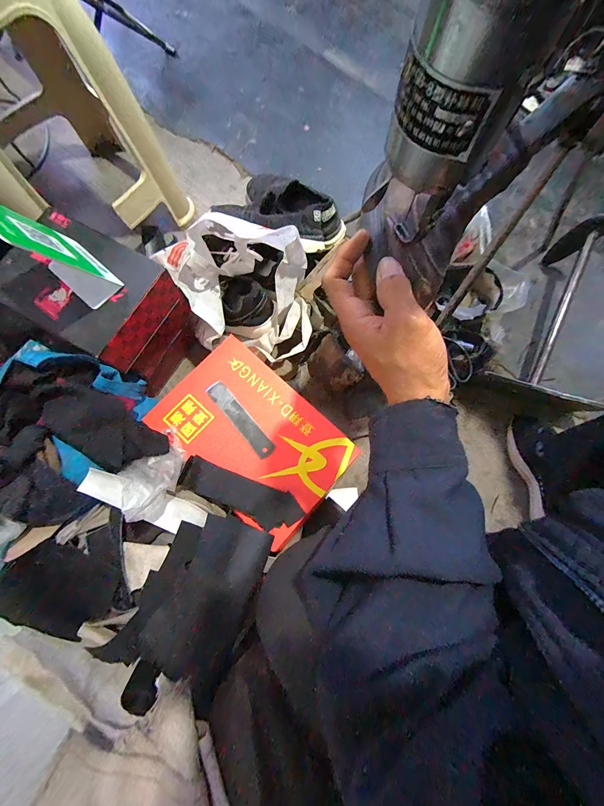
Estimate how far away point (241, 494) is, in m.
0.509
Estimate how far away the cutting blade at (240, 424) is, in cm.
54.8
